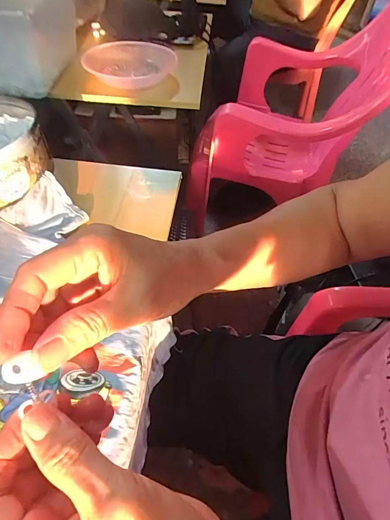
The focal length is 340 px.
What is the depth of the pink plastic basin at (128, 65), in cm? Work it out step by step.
Opposite edges: (81, 64), (177, 64)
True size: about 21.6 cm
Apparent size = 177 - 81 = 96 px
Depth = focal length * true size / apparent size = 340 * 21.6 / 96 = 76.5 cm
